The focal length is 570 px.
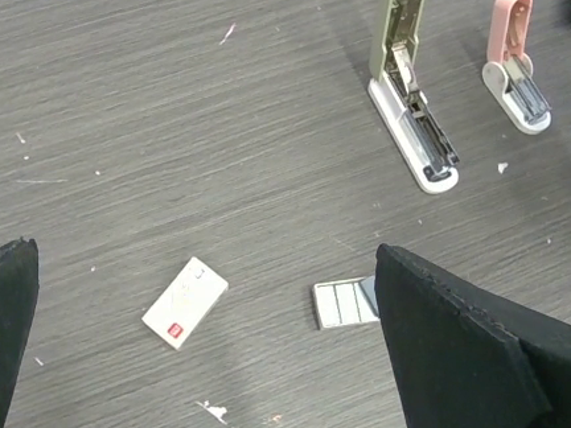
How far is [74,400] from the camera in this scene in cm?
36.0

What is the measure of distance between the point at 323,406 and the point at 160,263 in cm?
14.4

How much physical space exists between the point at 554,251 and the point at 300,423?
0.732 feet

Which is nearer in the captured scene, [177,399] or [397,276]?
[397,276]

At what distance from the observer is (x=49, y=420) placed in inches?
13.94

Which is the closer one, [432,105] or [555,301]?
[555,301]

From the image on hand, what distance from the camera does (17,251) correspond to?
12.6 centimetres

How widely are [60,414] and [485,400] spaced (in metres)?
0.330

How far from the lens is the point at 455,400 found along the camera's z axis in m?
0.105

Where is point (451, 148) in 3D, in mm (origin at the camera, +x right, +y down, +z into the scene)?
(118, -48, 429)

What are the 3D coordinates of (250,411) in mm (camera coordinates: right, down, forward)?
(-24, 127, 375)

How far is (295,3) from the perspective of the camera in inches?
19.06

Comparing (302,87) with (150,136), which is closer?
(150,136)

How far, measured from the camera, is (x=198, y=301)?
37.6cm

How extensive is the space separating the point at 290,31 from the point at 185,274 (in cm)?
22.7

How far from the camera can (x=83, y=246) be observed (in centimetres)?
39.2

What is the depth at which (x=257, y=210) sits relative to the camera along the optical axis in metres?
0.420

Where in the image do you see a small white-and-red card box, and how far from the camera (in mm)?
(184, 300), 375 mm
